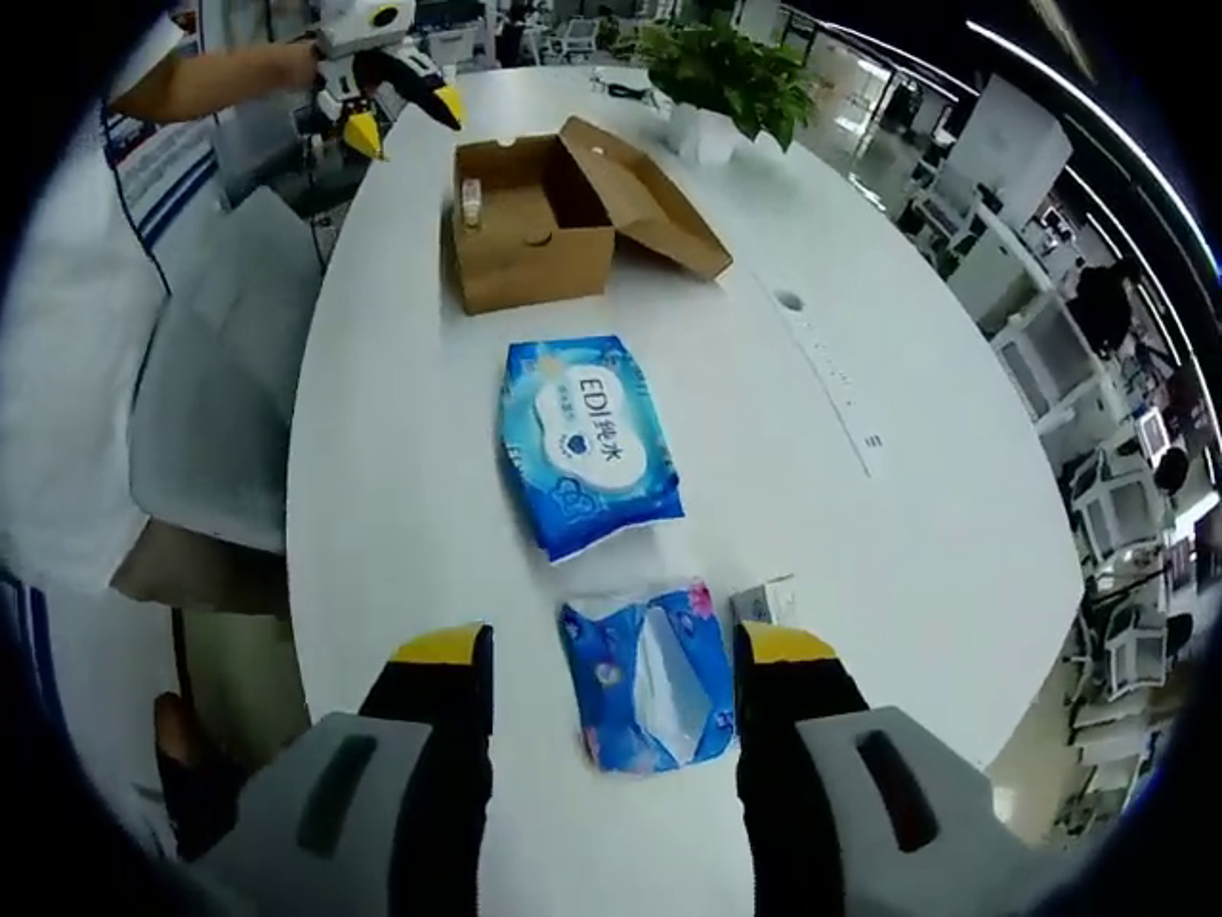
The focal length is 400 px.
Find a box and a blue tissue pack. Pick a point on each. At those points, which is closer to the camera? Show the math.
Box: at (562, 191), depth ≈ 47.9 cm
Blue tissue pack: at (587, 453), depth ≈ 28.9 cm
Comparison: 28.9 < 47.9
Closer: blue tissue pack
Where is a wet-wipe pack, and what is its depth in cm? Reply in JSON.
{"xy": [646, 654], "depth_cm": 22.1}
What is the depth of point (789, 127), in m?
0.52
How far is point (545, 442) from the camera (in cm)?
28.7
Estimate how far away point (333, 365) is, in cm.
34.8
